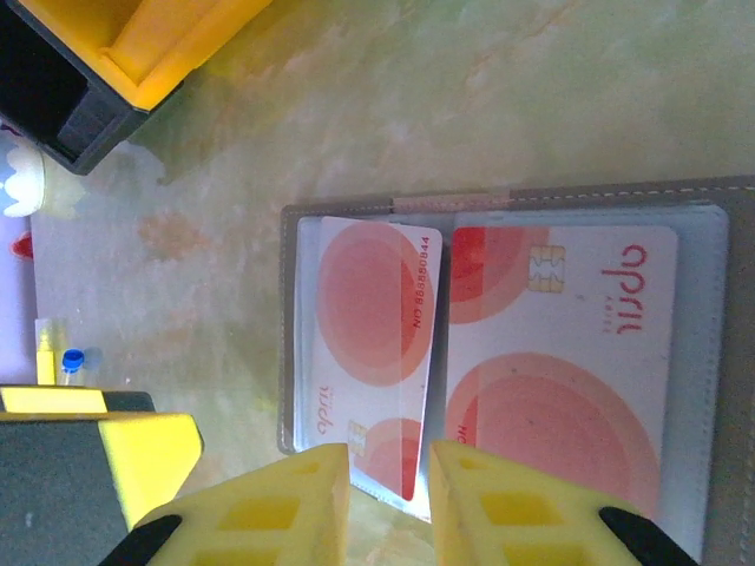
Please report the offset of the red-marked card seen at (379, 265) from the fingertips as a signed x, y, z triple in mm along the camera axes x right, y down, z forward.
(-2, -42, 54)
